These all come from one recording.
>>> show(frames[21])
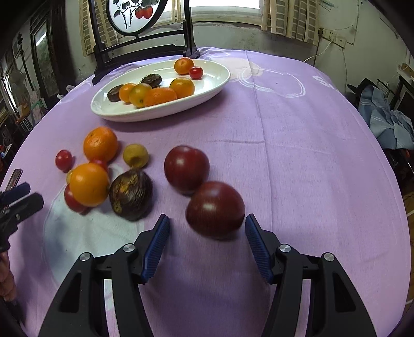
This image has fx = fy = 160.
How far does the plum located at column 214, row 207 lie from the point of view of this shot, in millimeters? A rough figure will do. 97
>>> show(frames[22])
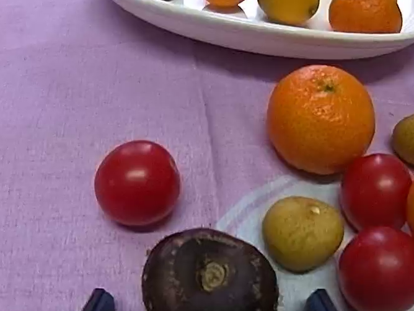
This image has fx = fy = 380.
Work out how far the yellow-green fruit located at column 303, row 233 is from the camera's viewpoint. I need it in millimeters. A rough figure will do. 119
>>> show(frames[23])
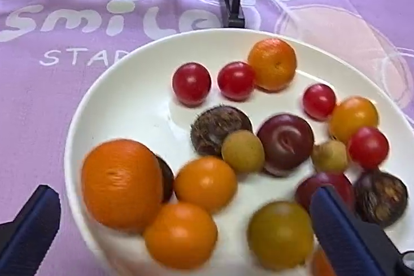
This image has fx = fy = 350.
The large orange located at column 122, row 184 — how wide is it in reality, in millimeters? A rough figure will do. 43
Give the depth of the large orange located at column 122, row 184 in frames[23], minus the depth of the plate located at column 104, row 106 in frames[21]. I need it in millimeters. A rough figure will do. -63
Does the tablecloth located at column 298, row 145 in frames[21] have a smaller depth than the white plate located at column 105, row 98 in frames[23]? yes
